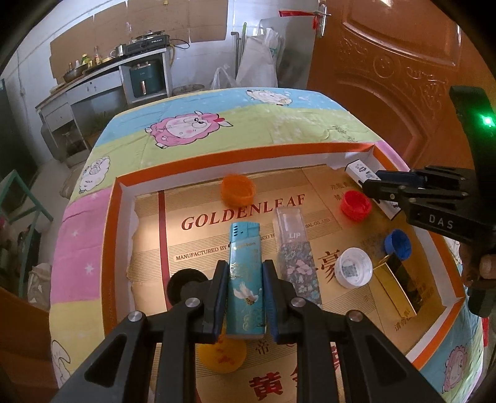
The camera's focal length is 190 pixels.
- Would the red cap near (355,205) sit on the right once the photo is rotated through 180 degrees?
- no
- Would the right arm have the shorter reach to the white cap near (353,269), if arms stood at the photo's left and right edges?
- yes
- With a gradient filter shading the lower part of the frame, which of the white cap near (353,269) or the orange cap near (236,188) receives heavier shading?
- the white cap
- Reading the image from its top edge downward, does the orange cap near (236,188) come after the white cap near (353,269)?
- no
